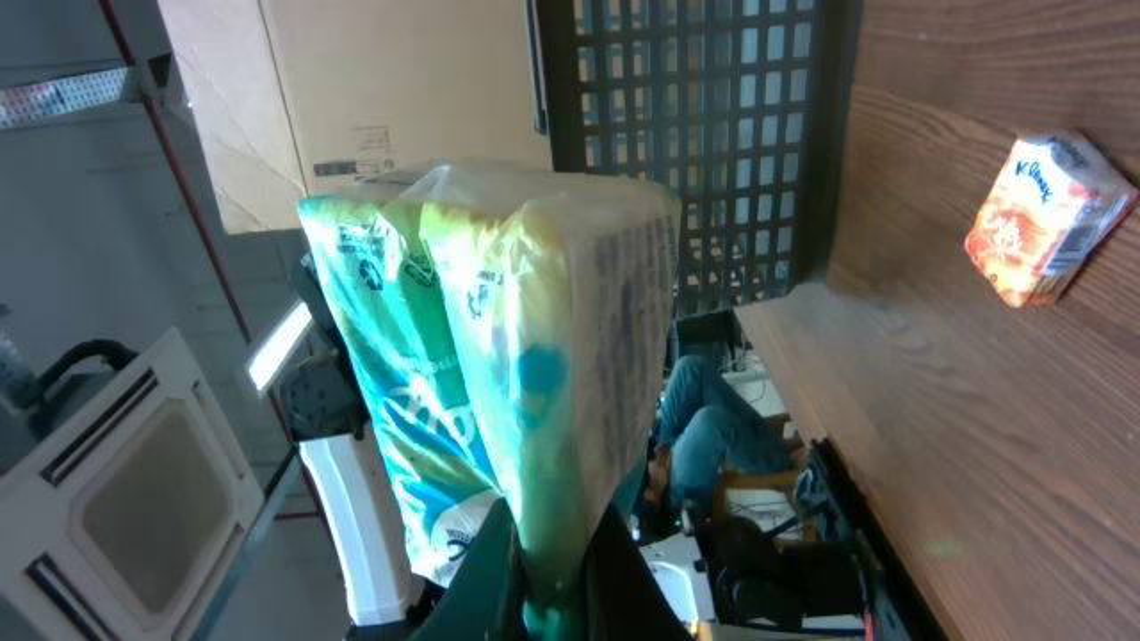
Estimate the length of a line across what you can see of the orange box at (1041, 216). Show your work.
Actual span ≈ 5.5 cm
Endpoints: (996, 180), (1087, 254)
Apparent span = √((1087 - 996)² + (254 - 180)²) = 117 px
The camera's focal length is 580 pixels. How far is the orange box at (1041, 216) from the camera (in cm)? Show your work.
Depth = focal length · actual span / apparent span = 580 · 5.5 / 117 = 27.3 cm
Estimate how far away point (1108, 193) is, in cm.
25.6
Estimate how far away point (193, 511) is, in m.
2.04
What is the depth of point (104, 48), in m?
2.90
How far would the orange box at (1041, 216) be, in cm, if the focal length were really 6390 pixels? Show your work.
Depth = focal length · actual span / apparent span = 6390 · 5.5 / 117 = 300.4 cm
